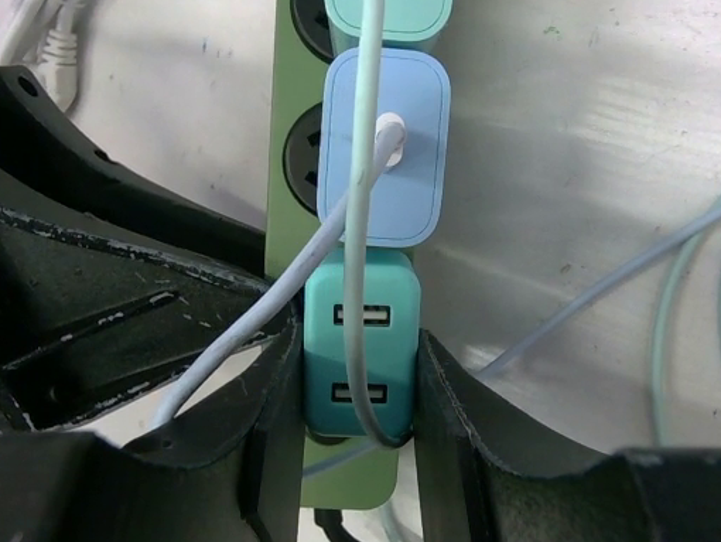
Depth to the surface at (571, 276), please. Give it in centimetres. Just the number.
16.7
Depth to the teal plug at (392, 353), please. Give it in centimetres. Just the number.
13.3
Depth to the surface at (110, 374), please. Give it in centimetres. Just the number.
16.2
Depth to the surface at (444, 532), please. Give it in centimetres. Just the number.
9.3
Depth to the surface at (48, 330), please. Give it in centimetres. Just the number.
15.4
